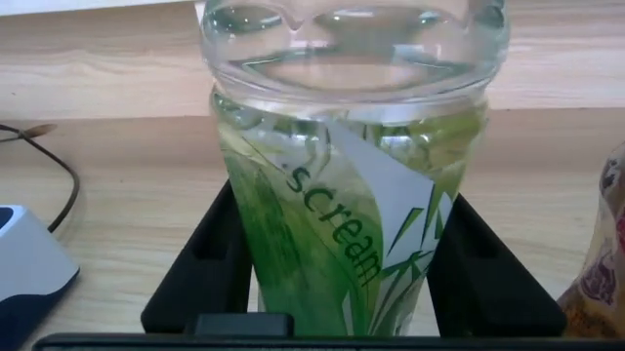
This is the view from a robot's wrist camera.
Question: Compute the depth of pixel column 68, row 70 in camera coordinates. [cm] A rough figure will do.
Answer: 46 cm.

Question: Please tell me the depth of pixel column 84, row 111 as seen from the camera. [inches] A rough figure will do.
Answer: 19 in.

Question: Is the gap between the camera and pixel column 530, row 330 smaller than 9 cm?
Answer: Yes.

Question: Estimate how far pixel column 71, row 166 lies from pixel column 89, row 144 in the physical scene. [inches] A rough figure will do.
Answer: 2 in.

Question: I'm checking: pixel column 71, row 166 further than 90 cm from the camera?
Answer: No.

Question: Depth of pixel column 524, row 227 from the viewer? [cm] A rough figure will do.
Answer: 24 cm.

